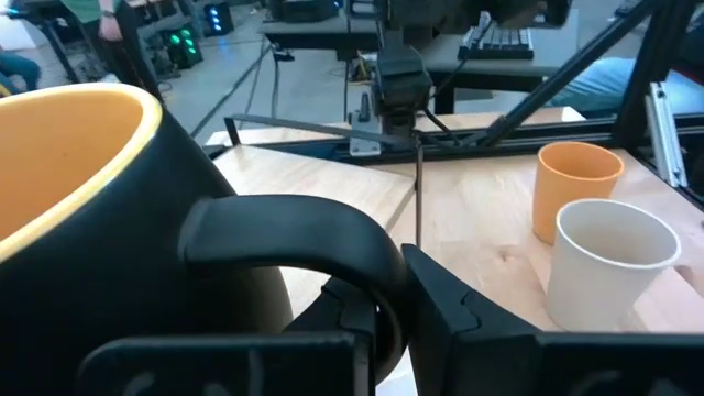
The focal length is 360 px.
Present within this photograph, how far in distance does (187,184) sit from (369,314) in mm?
42

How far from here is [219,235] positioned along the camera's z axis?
6.4 centimetres

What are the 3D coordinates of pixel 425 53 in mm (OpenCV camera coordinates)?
(183, -386, 918)

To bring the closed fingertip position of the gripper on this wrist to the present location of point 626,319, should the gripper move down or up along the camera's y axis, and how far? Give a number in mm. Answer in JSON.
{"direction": "down", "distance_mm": 91}

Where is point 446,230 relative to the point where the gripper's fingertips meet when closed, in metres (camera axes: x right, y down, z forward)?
(0.109, 0.017, 0.355)

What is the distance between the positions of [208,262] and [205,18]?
4879mm

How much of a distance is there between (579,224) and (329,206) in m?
0.324

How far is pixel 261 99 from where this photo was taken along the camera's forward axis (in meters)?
3.006

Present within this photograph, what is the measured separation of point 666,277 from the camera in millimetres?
367

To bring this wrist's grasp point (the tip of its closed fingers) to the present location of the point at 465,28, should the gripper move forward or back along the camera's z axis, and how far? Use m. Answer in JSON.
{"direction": "forward", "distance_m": 0.192}

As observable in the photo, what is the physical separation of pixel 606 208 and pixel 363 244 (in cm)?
32.5

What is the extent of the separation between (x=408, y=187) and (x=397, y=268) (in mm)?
213

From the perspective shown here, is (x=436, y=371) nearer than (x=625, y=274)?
Yes

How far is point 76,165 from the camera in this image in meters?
0.102

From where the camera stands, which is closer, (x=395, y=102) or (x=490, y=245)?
(x=490, y=245)

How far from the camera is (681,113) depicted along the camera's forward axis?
631 millimetres

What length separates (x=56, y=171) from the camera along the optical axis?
0.103 metres

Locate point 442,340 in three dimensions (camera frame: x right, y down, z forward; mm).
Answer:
(16, 25, 64)

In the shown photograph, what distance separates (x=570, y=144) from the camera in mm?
412

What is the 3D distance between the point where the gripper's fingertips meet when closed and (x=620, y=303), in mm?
275

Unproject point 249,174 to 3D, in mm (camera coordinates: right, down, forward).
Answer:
(-97, -26, 328)

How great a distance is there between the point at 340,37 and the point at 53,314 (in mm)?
1006

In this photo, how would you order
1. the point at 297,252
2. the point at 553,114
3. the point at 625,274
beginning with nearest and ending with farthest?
1. the point at 297,252
2. the point at 625,274
3. the point at 553,114

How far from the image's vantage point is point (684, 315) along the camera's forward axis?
33.1 centimetres

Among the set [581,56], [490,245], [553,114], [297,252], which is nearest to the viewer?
[297,252]

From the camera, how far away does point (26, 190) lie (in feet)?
0.346

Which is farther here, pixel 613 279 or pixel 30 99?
pixel 613 279
